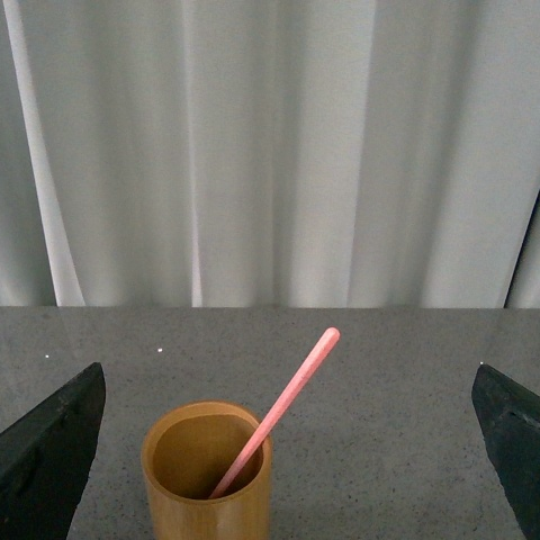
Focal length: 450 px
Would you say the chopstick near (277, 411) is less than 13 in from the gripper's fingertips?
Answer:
Yes.
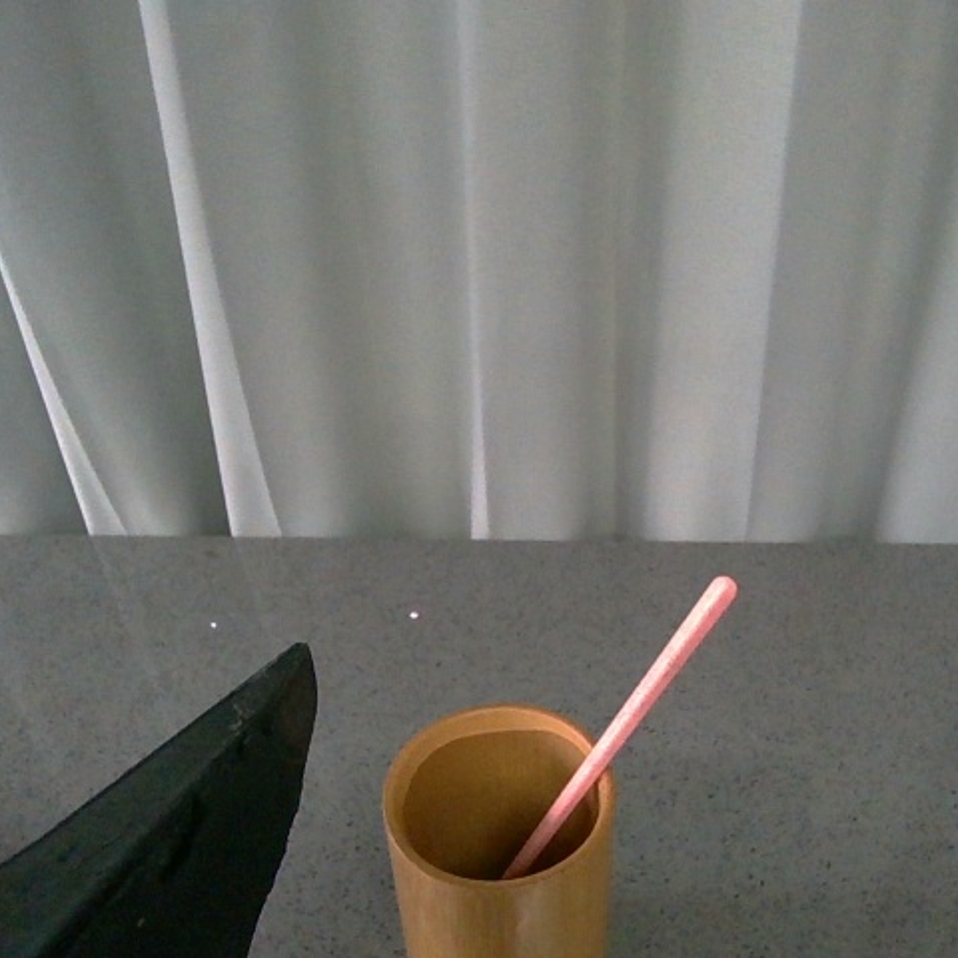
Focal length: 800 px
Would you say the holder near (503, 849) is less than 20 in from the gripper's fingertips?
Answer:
Yes.
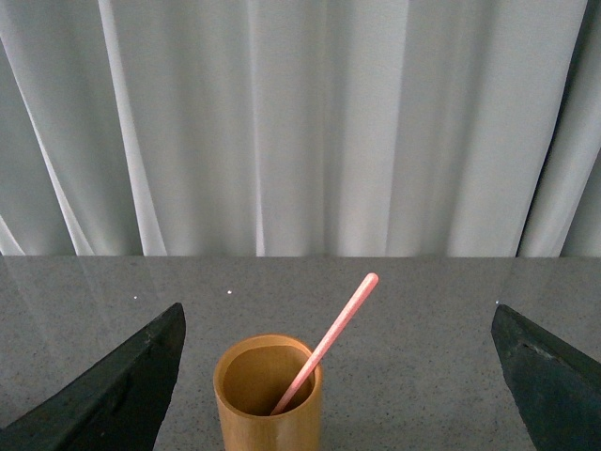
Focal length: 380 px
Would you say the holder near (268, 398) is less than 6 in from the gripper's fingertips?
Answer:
No.
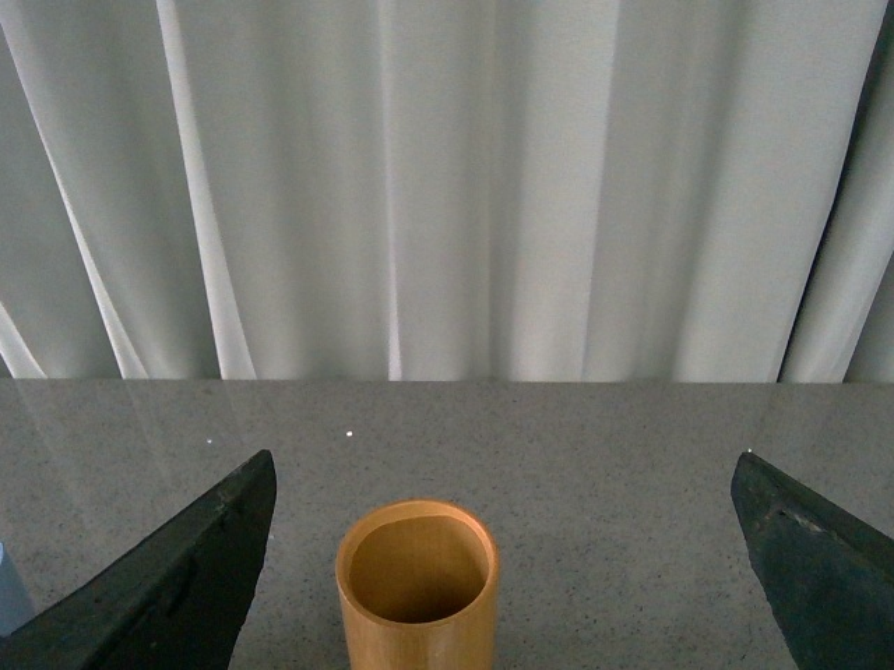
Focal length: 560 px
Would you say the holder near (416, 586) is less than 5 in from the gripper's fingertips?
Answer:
No.
